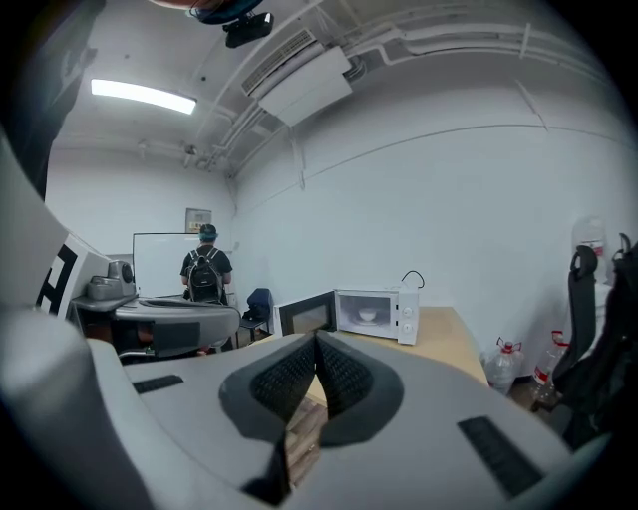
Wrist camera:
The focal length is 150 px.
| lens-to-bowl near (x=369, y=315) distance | 0.73 metres |
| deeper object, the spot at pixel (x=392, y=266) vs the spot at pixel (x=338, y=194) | The spot at pixel (x=338, y=194) |
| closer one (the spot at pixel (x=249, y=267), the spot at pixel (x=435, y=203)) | The spot at pixel (x=435, y=203) |
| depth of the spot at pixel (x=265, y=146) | 1.98 metres |
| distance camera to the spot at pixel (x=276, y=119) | 1.67 metres |
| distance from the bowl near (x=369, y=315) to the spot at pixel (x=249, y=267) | 2.01 metres |
